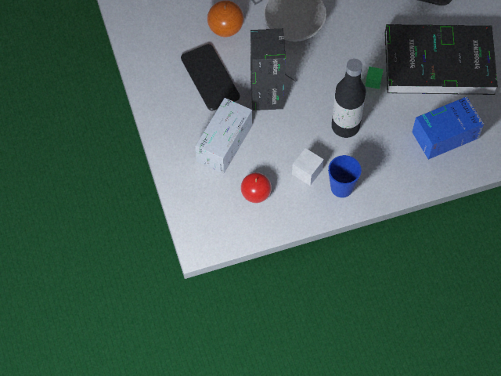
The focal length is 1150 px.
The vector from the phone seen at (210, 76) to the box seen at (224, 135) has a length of 0.2 metres.
